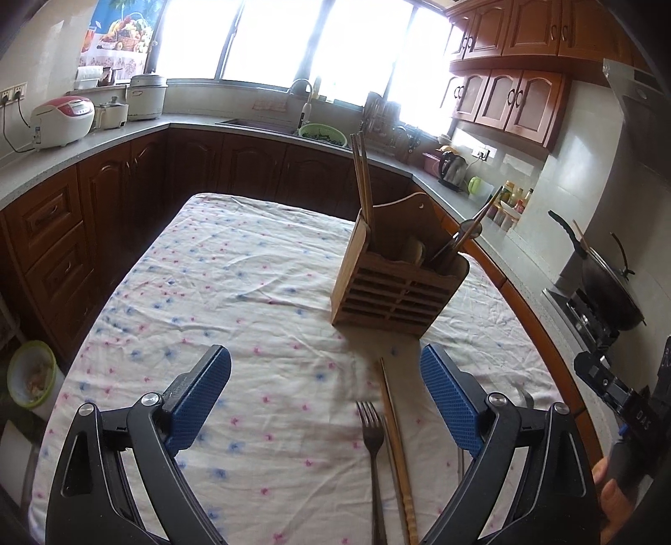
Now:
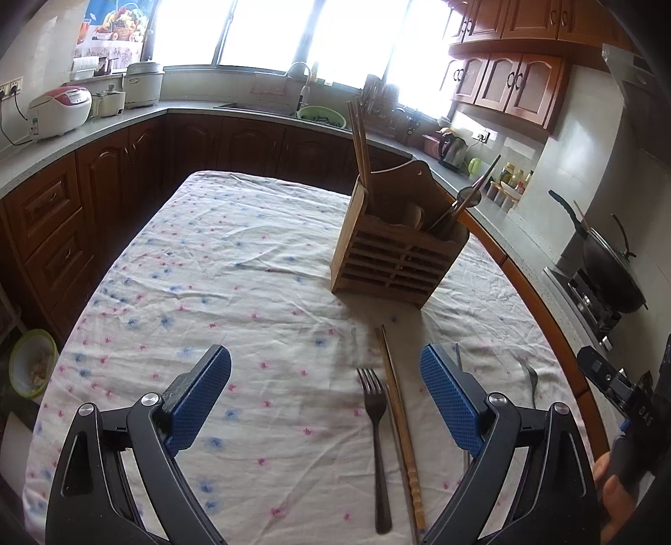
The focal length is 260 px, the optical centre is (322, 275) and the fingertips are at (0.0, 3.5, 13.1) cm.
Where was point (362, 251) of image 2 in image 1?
[363, 287]
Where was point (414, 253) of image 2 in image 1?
[415, 287]
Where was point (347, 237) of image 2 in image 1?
[348, 272]
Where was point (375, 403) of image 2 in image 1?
[373, 435]
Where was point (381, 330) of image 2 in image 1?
[380, 363]
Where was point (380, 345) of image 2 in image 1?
[379, 377]
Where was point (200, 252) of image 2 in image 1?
[202, 282]
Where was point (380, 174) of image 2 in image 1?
[382, 207]
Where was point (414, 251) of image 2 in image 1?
[415, 286]
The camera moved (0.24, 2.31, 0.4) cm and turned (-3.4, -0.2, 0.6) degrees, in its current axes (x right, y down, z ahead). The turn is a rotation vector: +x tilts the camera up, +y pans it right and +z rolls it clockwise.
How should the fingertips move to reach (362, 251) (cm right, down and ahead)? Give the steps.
Match in image 1: (363, 287)
Lens distortion: small
With the camera's turn undone = (363, 287) rotated by (3.4, 0.2, -0.6) degrees = (364, 271)
Disparity in y = 271 - 251 = 20 px
Pixels from centre = 271 - 275 = -4 px
Depth = (focal length * move down - pixels from centre * move ahead) / disparity = (260 * 2.31 - (-4) * 0.4) / 20 = (600.6 - (-1.6)) / 20 = 602.2 / 20 = 30.1 cm
Right of the camera = (x - centre x) * depth / focal length = (362 - 322) * 30.1 / 260 = 4.6 cm
Down from the camera = (y - centre y) * depth / focal length = (251 - 275) * 30.1 / 260 = -2.8 cm
Offset = (right, down, depth) - fingertips = (4.6, -2.8, 30.1) - (0.0, 3.5, 13.1) = (4.6, -6.3, 17.0) cm
Between the fingers? no
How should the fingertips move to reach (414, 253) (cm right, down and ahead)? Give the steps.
Match in image 1: (415, 287)
Lens distortion: too large to triangulate
Estimated depth: about 29.9 cm
Right of the camera: about 11.1 cm
Down from the camera: about -2.7 cm
Offset = (right, down, depth) - fingertips = (11.1, -2.7, 29.9) - (0.0, 3.5, 13.1) = (11.1, -6.2, 16.8) cm
Between the fingers? no
